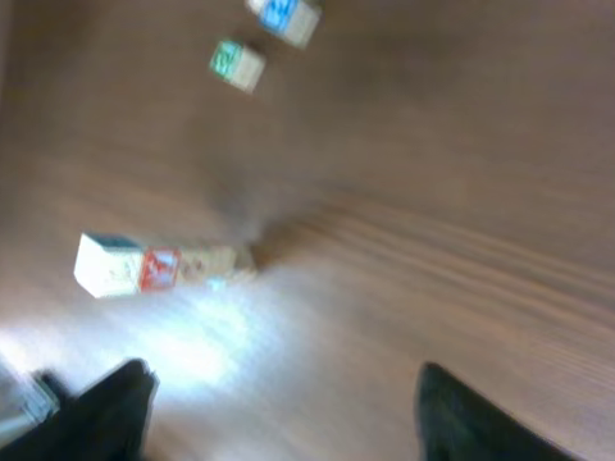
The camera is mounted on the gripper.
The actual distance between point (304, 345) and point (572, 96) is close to twenty-five centimetres.
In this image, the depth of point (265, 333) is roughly thirty-seven centimetres.
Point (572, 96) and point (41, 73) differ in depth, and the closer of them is point (572, 96).
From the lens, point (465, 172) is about twenty-eight centimetres away.
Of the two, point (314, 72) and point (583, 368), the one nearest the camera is point (583, 368).
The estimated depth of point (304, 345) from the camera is thirty-five centimetres.
